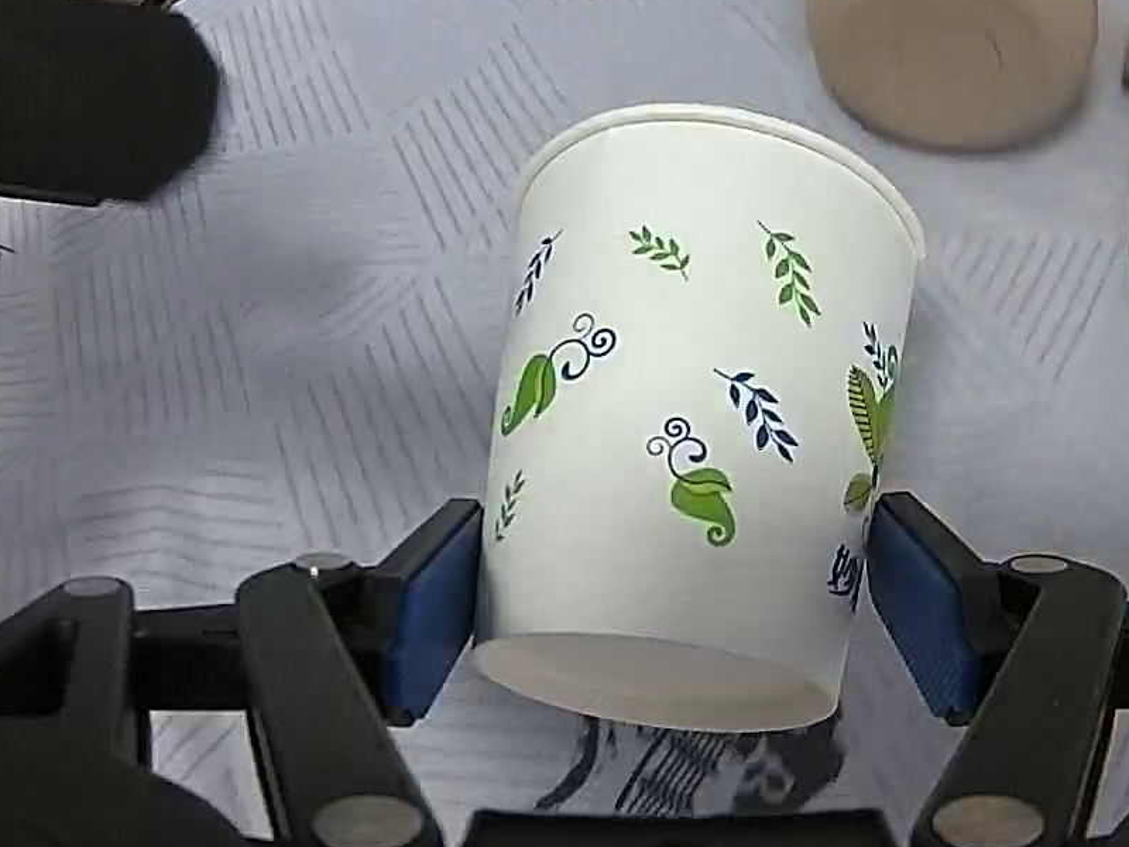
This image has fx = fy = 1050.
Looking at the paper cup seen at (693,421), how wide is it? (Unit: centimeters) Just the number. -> 5.1
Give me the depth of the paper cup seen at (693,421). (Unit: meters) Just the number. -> 0.121
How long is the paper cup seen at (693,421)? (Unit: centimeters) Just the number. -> 8.3
